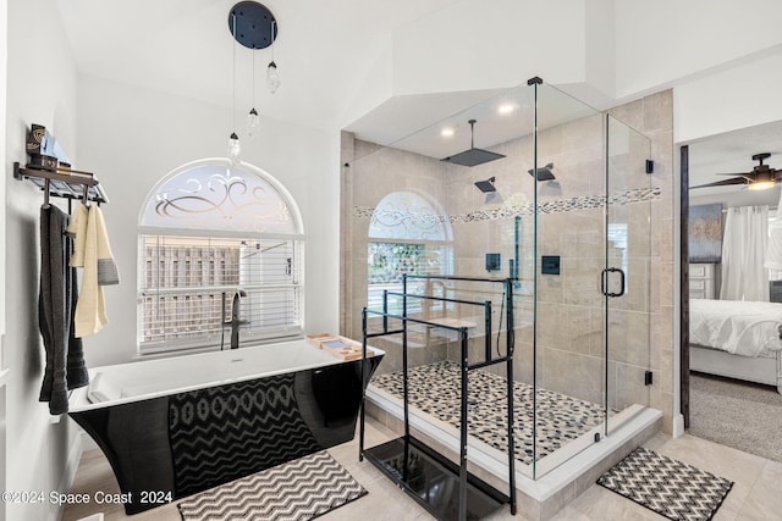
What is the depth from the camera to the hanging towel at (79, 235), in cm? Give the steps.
Edges: (80, 203), (74, 267)
Actual size parallel to the image plane ≈ 27.6 cm
Apparent size = √((80 − 74)² + (267 − 203)²) = 64 px
Focal length ≈ 370 px
Depth = focal length × actual size ÷ apparent size = 370 × 27.6 ÷ 64 = 159.6 cm
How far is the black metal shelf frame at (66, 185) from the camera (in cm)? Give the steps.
Edges: (12, 174), (103, 189)
Actual size parallel to the image plane ≈ 38.1 cm
Apparent size = √((103 − 12)² + (189 − 174)²) = 92 px
Depth = focal length × actual size ÷ apparent size = 370 × 38.1 ÷ 92 = 153.2 cm
